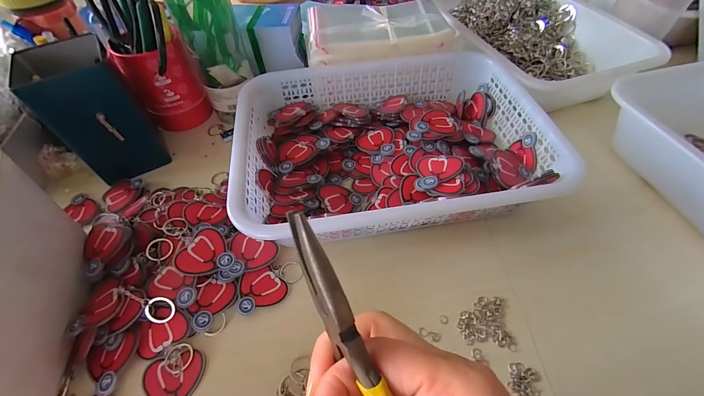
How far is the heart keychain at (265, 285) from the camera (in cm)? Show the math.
Edge pixels: (237, 301), (301, 277)
Real span ~ 7.2 cm
Apparent span = sqrt((301 - 237)**2 + (301 - 277)**2) = 68 px
Focal length ~ 310 px
Distance from the camera = focal length * real span / apparent span = 310 * 7.2 / 68 = 32.8 cm
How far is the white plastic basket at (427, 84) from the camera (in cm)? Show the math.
Edge pixels: (227, 193), (580, 155)
Real span ~ 44.7 cm
Apparent span = sqrt((580 - 227)**2 + (193 - 155)**2) = 355 px
Distance from the camera = focal length * real span / apparent span = 310 * 44.7 / 355 = 39.0 cm
